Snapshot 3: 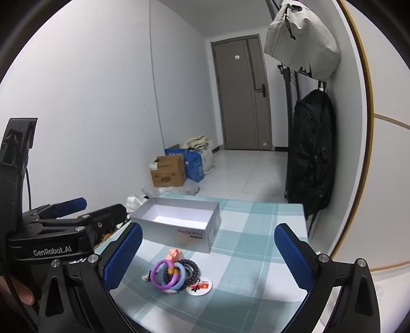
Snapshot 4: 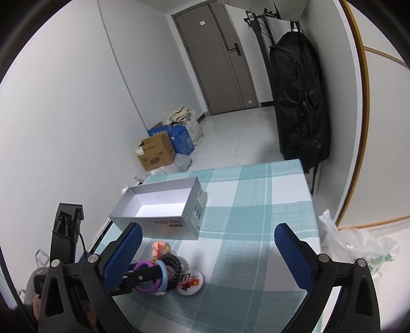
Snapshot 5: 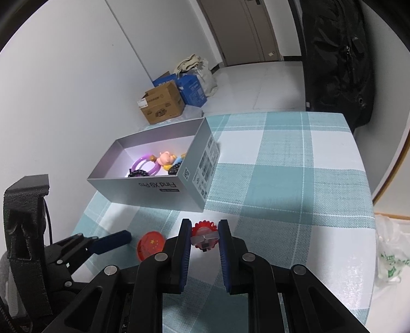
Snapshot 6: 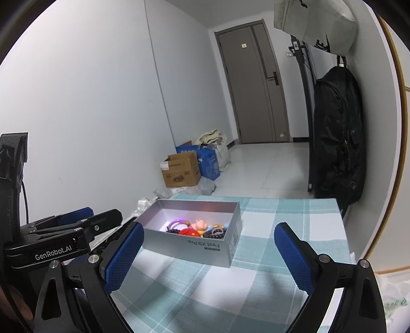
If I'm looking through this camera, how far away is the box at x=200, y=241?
208mm
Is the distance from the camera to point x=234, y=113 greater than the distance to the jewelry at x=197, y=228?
yes
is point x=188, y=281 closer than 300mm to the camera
yes
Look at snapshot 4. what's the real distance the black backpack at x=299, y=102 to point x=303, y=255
404mm
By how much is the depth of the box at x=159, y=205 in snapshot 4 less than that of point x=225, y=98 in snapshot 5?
1016mm
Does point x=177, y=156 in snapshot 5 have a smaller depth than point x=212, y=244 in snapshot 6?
no
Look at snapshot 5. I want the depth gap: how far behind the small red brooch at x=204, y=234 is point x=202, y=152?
78mm
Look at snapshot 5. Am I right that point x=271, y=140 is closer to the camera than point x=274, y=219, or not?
no
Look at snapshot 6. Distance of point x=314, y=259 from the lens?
57mm
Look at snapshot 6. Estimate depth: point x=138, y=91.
1112mm
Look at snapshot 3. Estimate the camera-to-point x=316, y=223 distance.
578mm
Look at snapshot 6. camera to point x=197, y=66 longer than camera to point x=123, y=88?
yes
